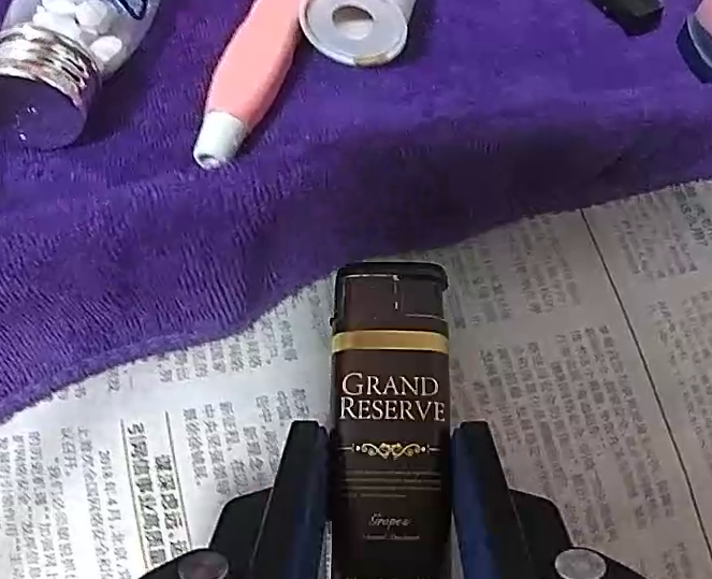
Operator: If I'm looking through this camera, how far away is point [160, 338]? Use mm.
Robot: 137 millimetres.
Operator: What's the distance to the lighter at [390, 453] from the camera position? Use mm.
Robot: 118 millimetres.
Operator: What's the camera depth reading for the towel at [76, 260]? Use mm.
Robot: 116 millimetres.
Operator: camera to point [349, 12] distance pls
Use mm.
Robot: 164 millimetres.
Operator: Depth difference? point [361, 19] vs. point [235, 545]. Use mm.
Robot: 76 millimetres.
